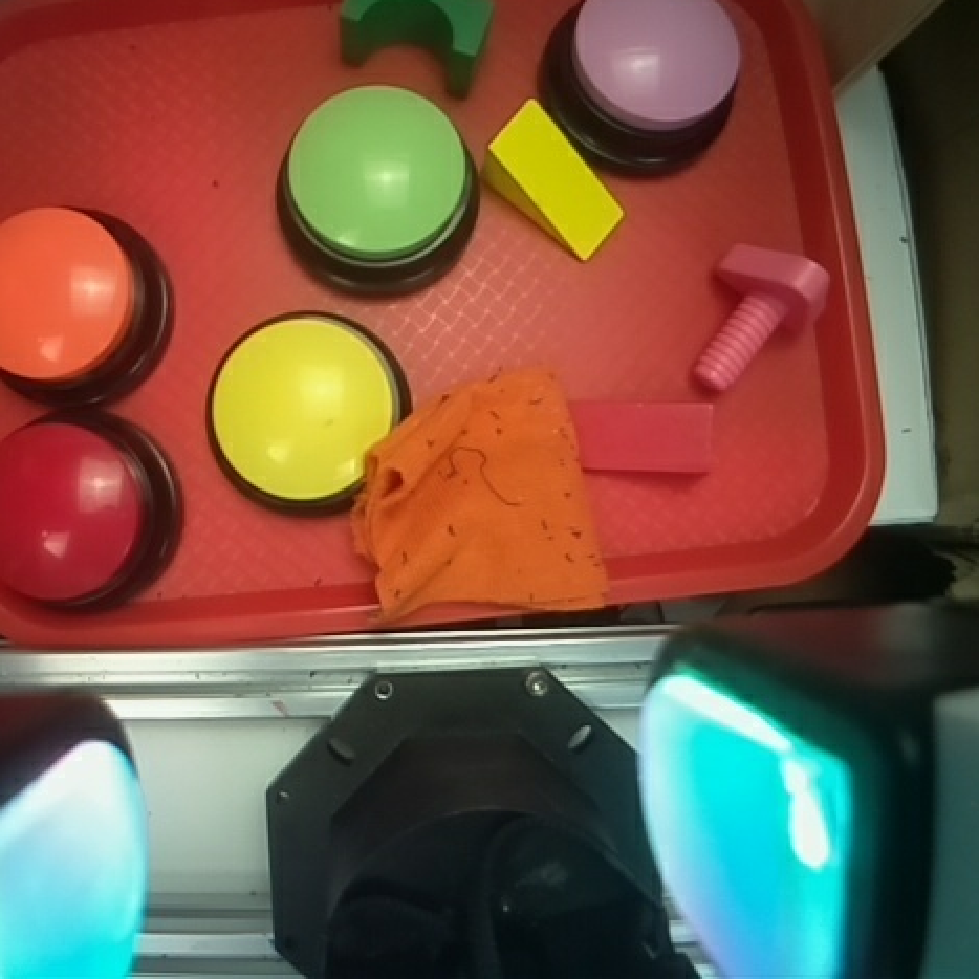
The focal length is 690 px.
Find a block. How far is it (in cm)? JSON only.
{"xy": [644, 437], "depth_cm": 28.9}
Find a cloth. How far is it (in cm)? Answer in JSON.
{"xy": [481, 497], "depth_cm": 26.9}
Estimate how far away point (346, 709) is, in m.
0.27
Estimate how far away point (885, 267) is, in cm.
31.4
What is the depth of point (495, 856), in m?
0.20
